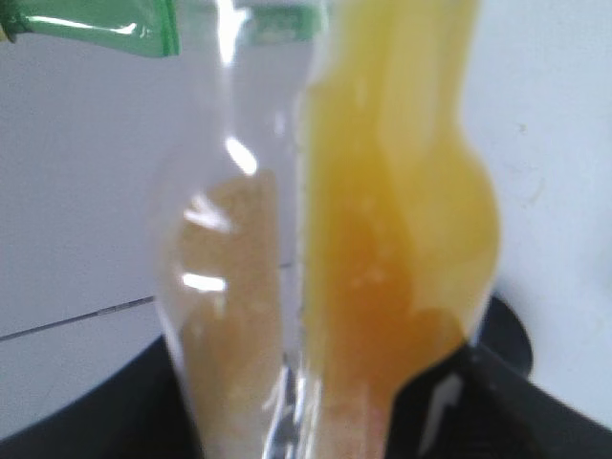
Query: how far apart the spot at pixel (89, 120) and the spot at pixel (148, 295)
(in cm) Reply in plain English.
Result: Around 14 cm, point to point.
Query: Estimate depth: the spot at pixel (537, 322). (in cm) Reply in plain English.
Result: It's roughly 25 cm from the lens.
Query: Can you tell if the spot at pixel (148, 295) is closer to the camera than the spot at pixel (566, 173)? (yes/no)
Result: No
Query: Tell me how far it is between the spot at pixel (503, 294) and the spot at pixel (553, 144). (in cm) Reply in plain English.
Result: About 10 cm.
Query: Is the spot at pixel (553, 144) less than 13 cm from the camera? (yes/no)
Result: No
